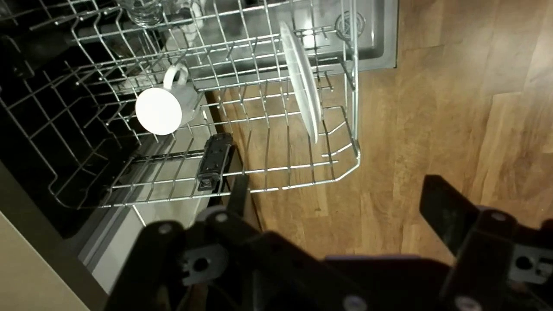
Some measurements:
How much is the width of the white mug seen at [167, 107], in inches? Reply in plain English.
A grasp on the white mug seen at [167, 107] requires a jaw opening of about 2.9 inches.
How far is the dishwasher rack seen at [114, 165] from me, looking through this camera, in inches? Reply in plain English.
The estimated depth of the dishwasher rack seen at [114, 165] from the camera is 25.9 inches.
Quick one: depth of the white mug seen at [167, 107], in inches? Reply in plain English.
The z-distance from the camera to the white mug seen at [167, 107] is 21.2 inches.
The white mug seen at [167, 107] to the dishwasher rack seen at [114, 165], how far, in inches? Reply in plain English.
The straight-line distance between the white mug seen at [167, 107] and the dishwasher rack seen at [114, 165] is 8.6 inches.
